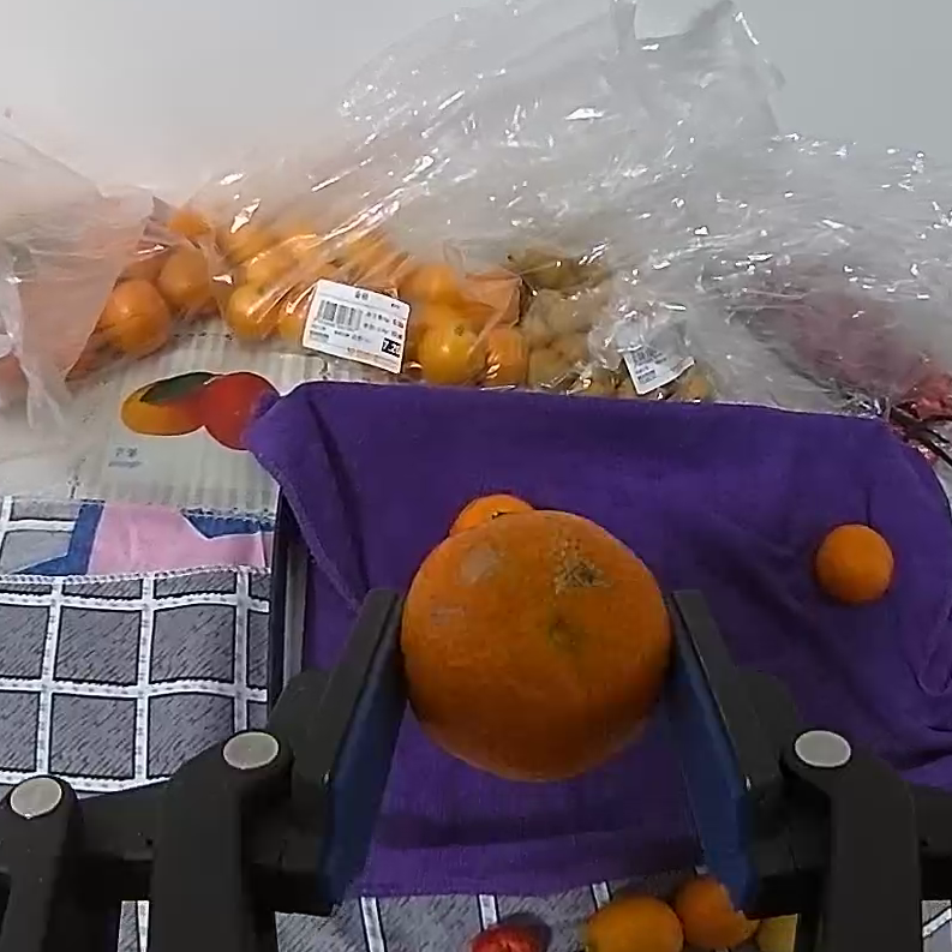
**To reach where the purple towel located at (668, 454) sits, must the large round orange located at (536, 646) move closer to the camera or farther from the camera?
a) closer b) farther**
b) farther

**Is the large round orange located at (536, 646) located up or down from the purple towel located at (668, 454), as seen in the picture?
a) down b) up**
a) down

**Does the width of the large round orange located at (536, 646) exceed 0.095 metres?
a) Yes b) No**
b) No

